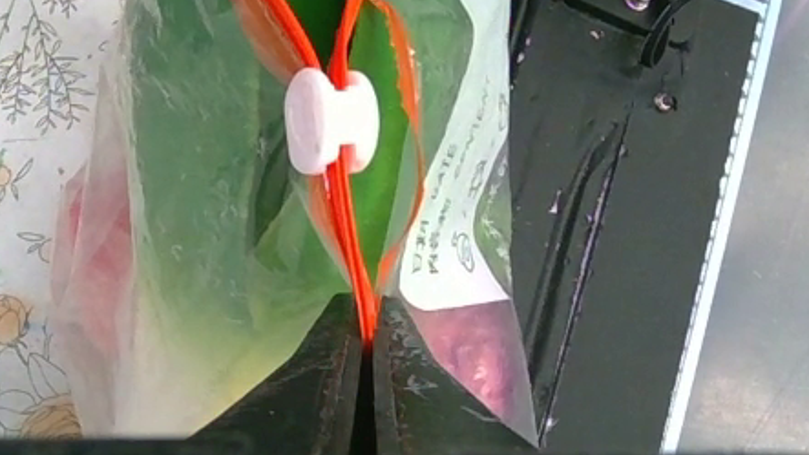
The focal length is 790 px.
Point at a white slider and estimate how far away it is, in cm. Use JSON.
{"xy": [327, 116], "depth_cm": 11.3}
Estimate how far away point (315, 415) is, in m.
0.088
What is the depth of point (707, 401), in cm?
37.3
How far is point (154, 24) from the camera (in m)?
0.137
